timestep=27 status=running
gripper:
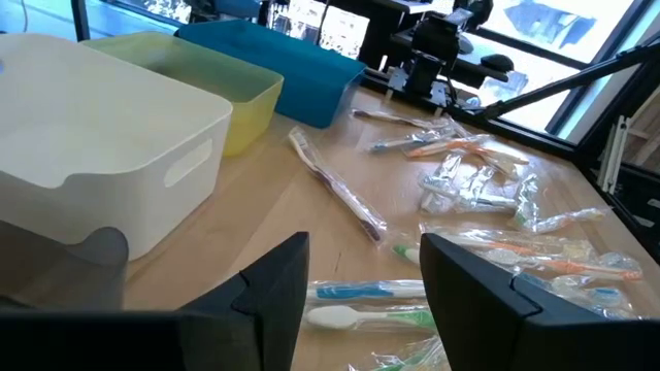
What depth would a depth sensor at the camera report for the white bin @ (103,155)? around 304 millimetres
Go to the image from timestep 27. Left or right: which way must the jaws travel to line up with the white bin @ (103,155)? left
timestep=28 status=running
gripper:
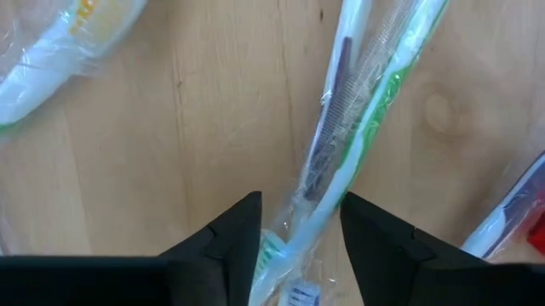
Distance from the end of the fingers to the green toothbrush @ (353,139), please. around 32 millimetres
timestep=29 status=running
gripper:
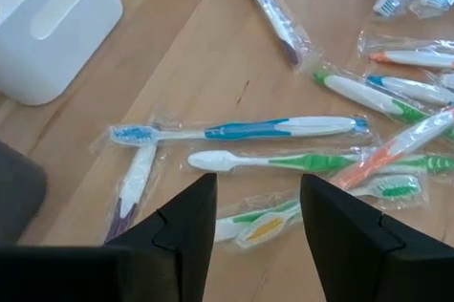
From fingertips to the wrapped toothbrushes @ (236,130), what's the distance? around 113 millimetres
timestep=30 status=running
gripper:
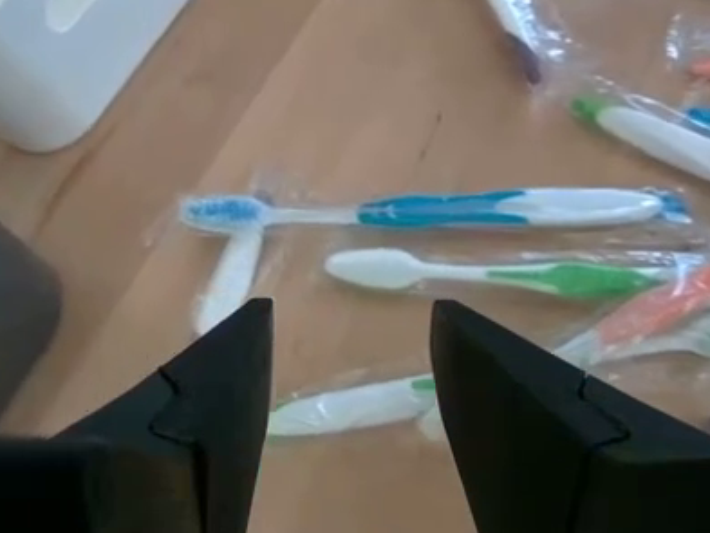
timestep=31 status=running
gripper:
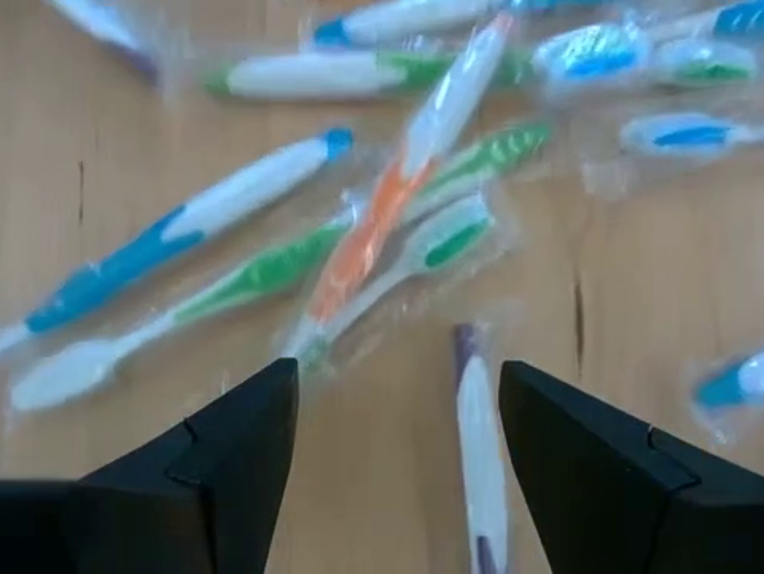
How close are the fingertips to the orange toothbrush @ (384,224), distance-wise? around 61 millimetres
